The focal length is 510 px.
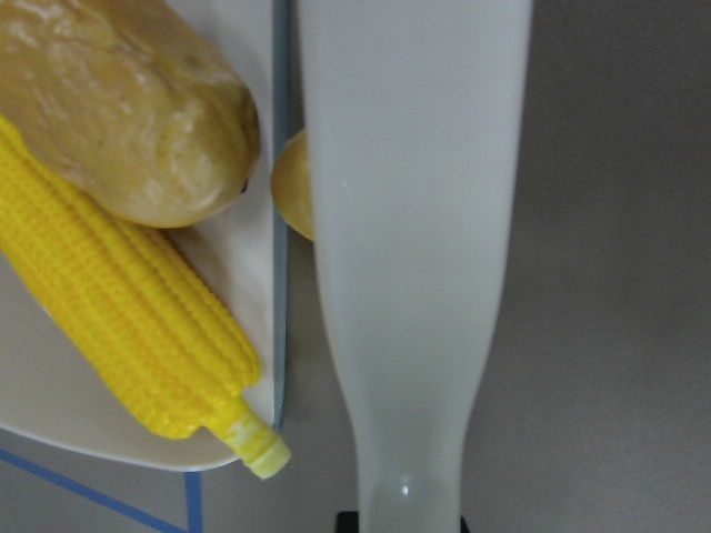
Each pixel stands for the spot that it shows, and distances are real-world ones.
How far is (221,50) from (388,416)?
0.14m

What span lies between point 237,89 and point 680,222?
137 mm

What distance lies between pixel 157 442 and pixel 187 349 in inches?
2.56

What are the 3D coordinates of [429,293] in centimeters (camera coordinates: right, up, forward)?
(1.5, -0.6, 10.6)

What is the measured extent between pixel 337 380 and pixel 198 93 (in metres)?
0.13

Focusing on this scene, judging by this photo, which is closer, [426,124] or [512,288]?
[426,124]

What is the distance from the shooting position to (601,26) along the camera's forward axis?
13.9cm

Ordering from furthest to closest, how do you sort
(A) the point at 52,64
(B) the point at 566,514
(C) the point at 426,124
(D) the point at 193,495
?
(D) the point at 193,495 → (B) the point at 566,514 → (A) the point at 52,64 → (C) the point at 426,124

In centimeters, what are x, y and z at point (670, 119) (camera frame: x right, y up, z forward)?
(8.7, 4.0, 14.1)

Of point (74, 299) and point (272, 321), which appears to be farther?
point (272, 321)

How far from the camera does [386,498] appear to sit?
122 mm

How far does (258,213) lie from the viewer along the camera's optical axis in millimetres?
194

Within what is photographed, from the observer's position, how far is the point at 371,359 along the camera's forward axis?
0.367 feet

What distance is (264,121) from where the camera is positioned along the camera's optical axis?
181 mm

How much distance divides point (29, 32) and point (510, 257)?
0.16m

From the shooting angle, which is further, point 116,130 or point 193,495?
point 193,495

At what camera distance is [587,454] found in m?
0.19

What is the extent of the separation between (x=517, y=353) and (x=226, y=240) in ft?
0.39

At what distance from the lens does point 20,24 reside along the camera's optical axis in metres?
0.14

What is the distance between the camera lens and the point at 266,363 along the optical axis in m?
0.22

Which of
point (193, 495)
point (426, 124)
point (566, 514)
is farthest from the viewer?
point (193, 495)

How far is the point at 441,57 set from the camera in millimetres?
91

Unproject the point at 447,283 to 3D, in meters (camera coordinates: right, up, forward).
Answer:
(0.018, -0.004, 0.105)
